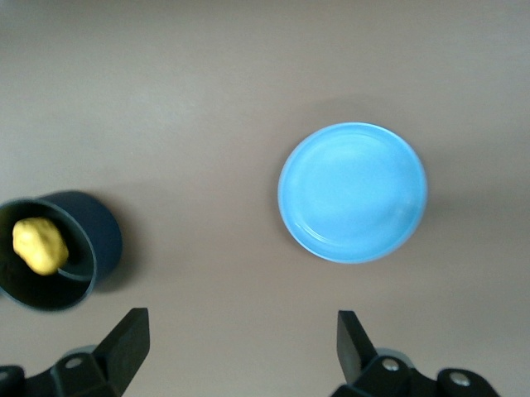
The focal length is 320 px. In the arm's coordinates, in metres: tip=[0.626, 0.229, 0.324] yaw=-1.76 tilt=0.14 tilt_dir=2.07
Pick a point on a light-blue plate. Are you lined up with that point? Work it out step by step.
Light-blue plate: at (352, 188)
Going straight down, the gripper lands at: (279, 199)
Gap right in the picture ≈ 0.104 m
Gap up in the picture ≈ 0.015 m
Picture right, in the arm's axes = (cos(yaw), sin(yaw)) = (cos(-1.76), sin(-1.76)) = (-0.188, -0.982)
Picture up, in the arm's axes = (-sin(yaw), cos(yaw)) = (0.982, -0.188)
Move = gap right · picture right + gap up · picture up = 0.104 · (-0.188, -0.982) + 0.015 · (0.982, -0.188) = (-0.005, -0.105) m
New position = tip + move = (0.626, 0.229) + (-0.005, -0.105) = (0.621, 0.124) m
Length of the move = √((-0.005)² + (-0.105)²) = 0.105 m
Lined up (within 0.02 m)? 0.105 ≥ 0.02, so no
